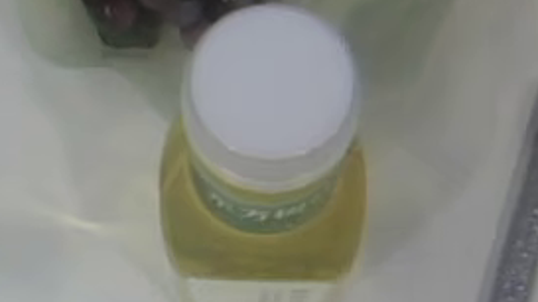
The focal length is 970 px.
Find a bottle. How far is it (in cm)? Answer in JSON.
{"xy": [265, 176], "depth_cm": 22.1}
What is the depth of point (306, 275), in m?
0.279
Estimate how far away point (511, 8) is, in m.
0.433
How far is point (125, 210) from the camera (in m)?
0.422
